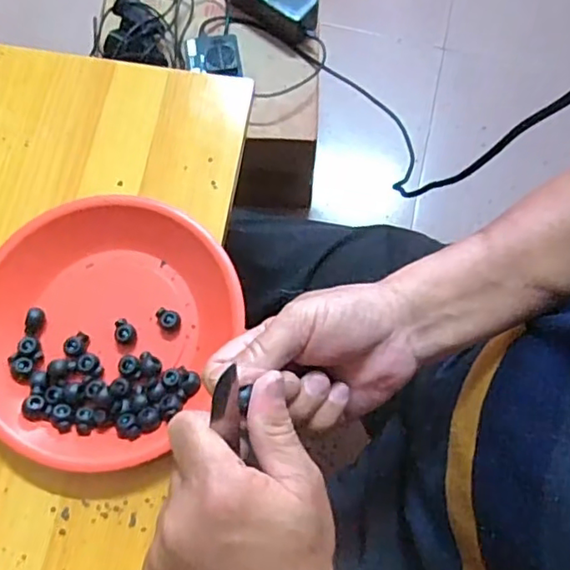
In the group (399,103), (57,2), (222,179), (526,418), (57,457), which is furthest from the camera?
(57,2)

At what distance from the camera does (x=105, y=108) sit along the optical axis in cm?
49.4

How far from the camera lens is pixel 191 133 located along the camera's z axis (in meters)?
0.488

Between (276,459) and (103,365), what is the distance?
0.189m

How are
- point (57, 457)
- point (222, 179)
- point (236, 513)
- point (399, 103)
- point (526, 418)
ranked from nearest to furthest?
point (236, 513) → point (526, 418) → point (57, 457) → point (222, 179) → point (399, 103)

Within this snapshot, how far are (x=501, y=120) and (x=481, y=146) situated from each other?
10.2 cm

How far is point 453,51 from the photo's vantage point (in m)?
1.107

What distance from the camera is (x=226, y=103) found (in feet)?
1.604

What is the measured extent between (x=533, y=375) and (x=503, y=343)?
0.049m

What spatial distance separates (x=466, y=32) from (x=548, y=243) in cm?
94.8

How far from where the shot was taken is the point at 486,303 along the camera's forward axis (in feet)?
1.175

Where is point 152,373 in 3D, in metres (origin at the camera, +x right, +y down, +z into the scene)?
(-0.096, 0.064, 0.429)

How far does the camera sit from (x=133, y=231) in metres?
0.453

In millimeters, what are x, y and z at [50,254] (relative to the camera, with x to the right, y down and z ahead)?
(-177, -23, 449)

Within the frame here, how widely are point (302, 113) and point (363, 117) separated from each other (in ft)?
0.982

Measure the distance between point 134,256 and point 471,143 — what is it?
0.790 m

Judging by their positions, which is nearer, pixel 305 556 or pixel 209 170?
pixel 305 556

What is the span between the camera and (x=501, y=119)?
1060 millimetres

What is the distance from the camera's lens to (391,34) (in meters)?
1.097

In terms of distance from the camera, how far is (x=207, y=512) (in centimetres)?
27.0

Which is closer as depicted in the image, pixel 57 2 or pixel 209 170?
pixel 209 170

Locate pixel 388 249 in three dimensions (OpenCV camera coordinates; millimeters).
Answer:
(108, -37, 605)

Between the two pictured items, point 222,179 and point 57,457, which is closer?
point 57,457
